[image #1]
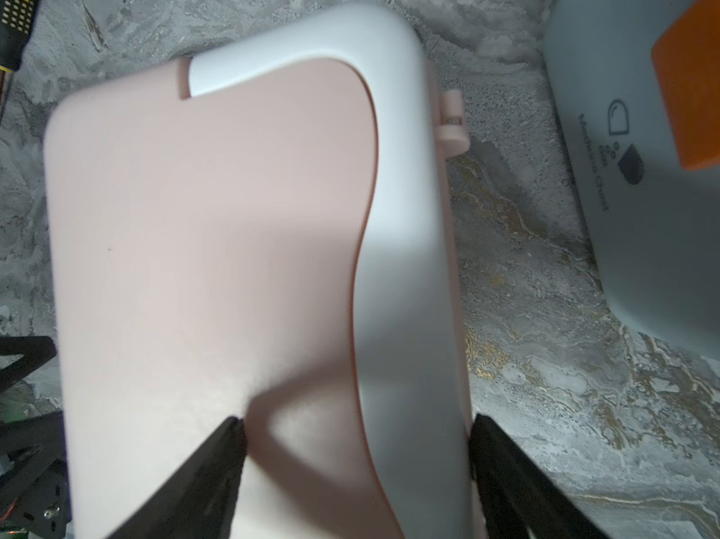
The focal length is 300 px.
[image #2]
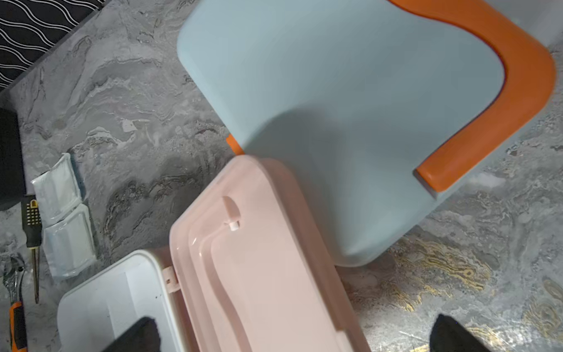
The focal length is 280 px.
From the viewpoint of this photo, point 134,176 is 0.456 m away.
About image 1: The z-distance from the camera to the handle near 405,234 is 0.084 m.
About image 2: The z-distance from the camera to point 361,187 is 0.157 m.
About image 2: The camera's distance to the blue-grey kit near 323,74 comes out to 0.170 m.
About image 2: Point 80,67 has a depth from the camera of 0.535 m.
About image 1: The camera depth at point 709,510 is 0.200 m.
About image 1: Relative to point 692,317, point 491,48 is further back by 0.089 m.
